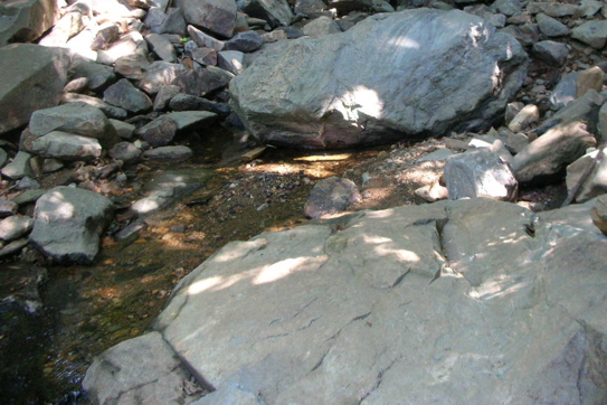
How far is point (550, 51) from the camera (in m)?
4.785
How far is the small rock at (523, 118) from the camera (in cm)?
400.0
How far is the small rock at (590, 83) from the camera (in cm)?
430.0
